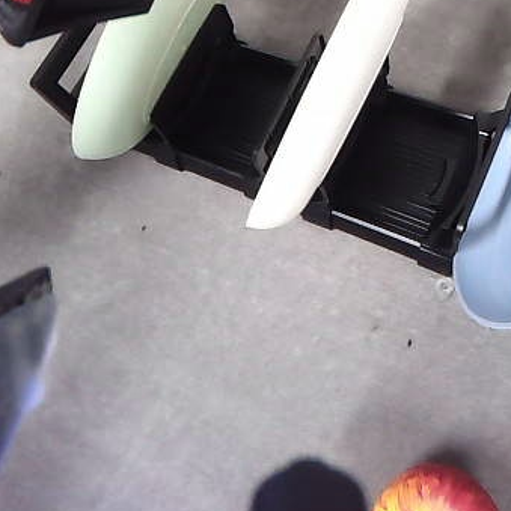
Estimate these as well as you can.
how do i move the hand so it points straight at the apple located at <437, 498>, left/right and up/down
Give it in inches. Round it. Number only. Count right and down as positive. [3, 9]
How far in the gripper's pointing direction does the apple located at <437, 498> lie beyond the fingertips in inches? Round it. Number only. 6
